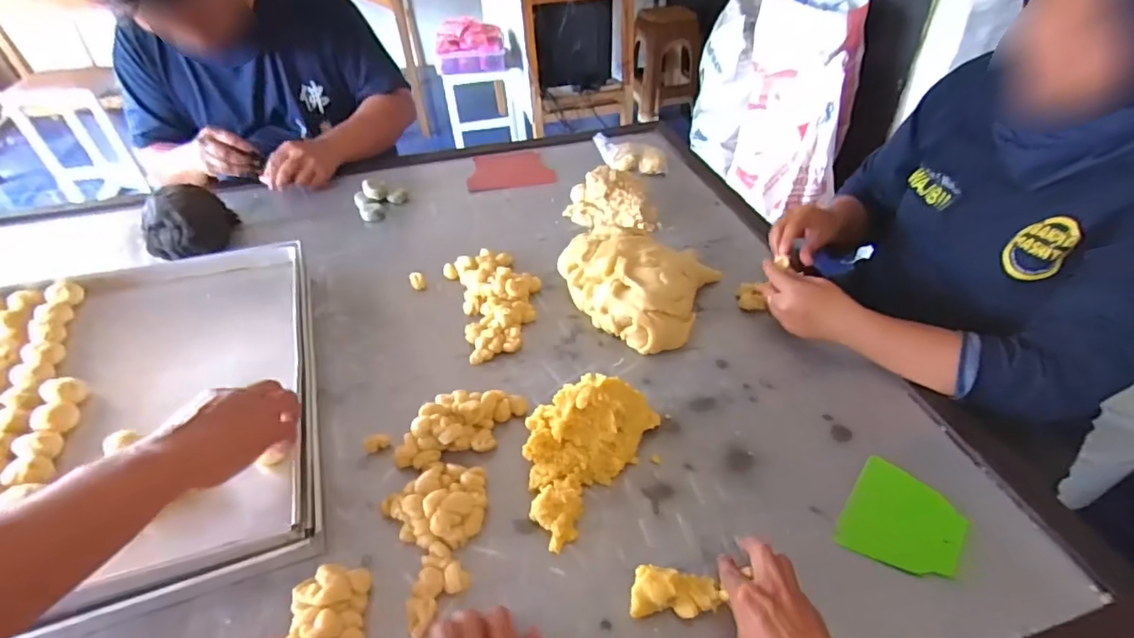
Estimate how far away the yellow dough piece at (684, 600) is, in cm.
50.8
